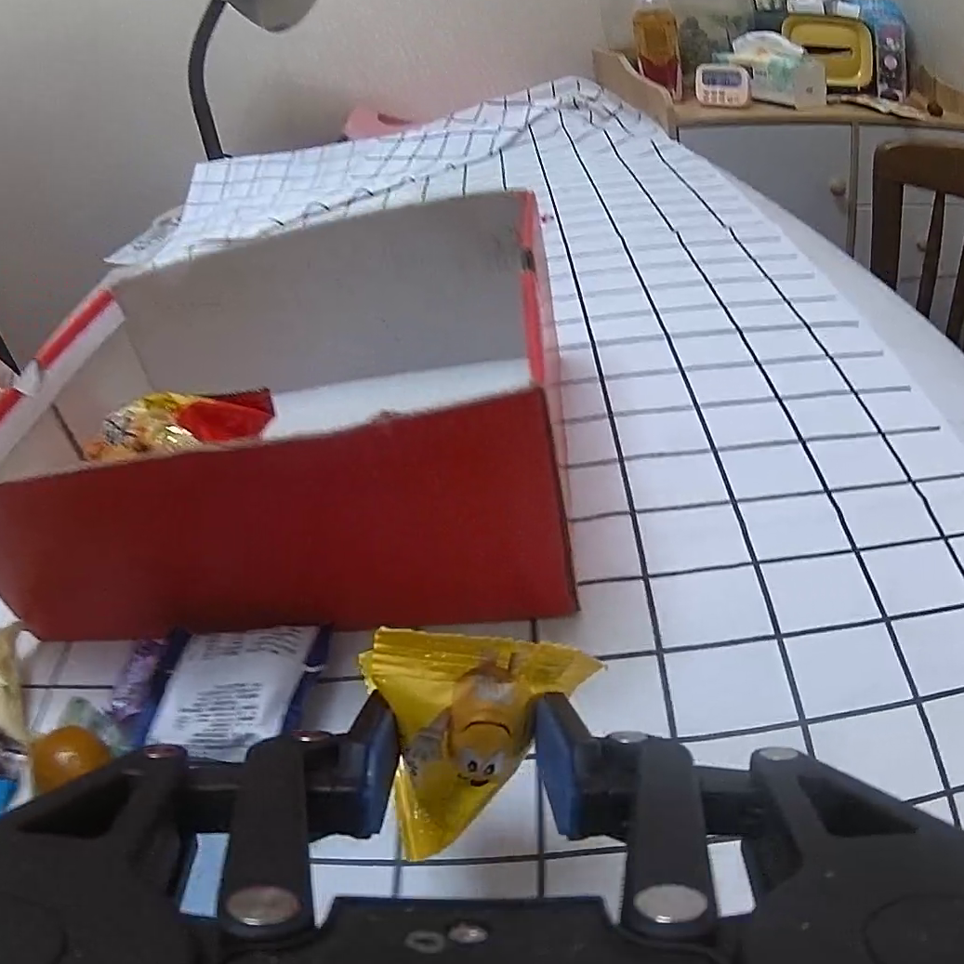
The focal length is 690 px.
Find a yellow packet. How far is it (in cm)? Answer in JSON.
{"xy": [461, 693], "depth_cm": 13.6}
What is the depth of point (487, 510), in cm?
22.9
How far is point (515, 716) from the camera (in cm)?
13.6
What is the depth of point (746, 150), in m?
0.784
